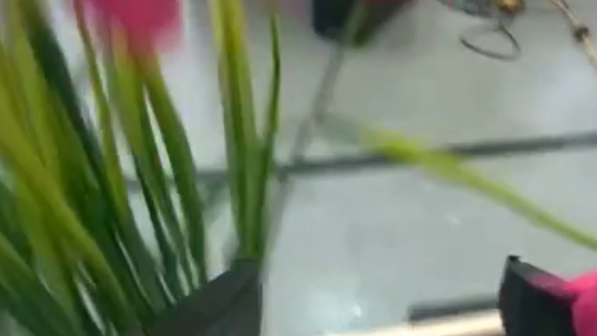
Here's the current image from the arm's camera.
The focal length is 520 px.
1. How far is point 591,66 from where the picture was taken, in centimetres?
Approximately 218.4 centimetres.
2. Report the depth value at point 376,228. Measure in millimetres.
Estimated at 1563 millimetres.
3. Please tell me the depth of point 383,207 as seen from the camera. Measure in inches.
64.0 inches from the camera.
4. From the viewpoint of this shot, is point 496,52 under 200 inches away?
Yes.
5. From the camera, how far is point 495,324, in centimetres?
Close to 34.3 centimetres.
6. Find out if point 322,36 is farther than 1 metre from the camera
Yes.
